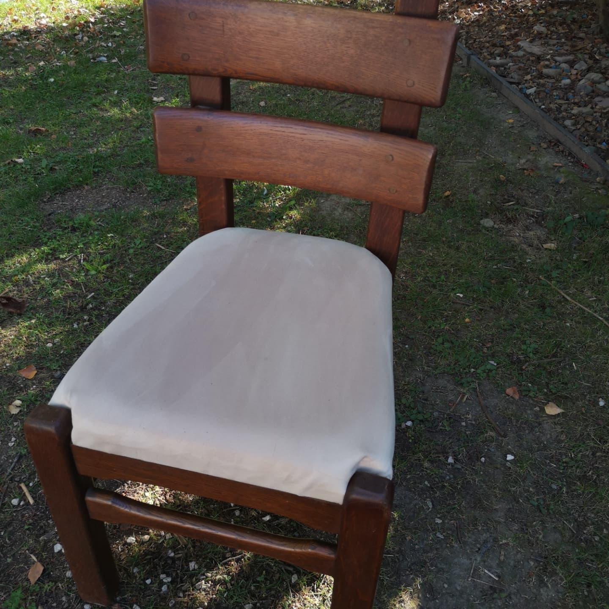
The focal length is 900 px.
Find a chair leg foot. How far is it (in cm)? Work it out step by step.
Position in the image: (72, 505)
Edges: (39, 406), (105, 603)
Size in pixels = √((105 − 39)² + (603 − 406)²) = 208 px
Physical size ≈ 27.0 cm
Distance from the camera = focal length × physical size ÷ size in pixels = 900 × 27.0 ÷ 208 = 116.8 cm
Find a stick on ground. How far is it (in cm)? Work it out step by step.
Position in the image: (488, 415)
Edges: (475, 383), (502, 437)
Size in pixels = √((502 − 475)² + (437 − 383)²) = 60 px
Physical size ≈ 10.7 cm
Distance from the camera = focal length × physical size ÷ size in pixels = 900 × 10.7 ÷ 60 = 160.5 cm
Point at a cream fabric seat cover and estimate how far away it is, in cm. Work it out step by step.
Position in the image: (247, 365)
Edges: (55, 394), (391, 347)
Size in pixels = √((391 − 55)² + (394 − 347)²) = 339 px
Physical size ≈ 42.1 cm
Distance from the camera = focal length × physical size ÷ size in pixels = 900 × 42.1 ÷ 339 = 111.8 cm
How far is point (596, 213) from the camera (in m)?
2.122
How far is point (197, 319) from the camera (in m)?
1.177
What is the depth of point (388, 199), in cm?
126.9
